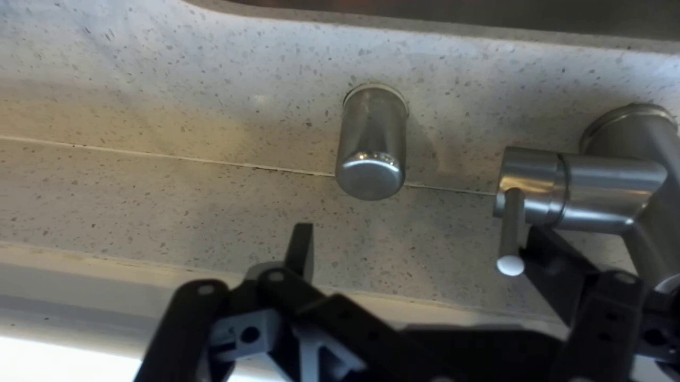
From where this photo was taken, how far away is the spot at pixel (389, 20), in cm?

23.5

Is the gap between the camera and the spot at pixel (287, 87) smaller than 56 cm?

yes

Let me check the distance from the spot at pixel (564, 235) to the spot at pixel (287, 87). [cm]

22.6

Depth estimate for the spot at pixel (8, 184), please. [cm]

31.0

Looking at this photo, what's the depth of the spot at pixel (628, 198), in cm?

20.6

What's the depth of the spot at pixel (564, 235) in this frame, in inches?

11.2

